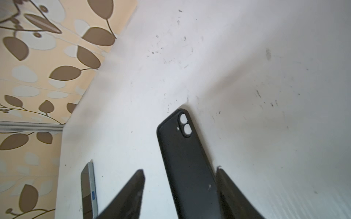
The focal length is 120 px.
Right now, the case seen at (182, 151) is 96 mm from the gripper tips.
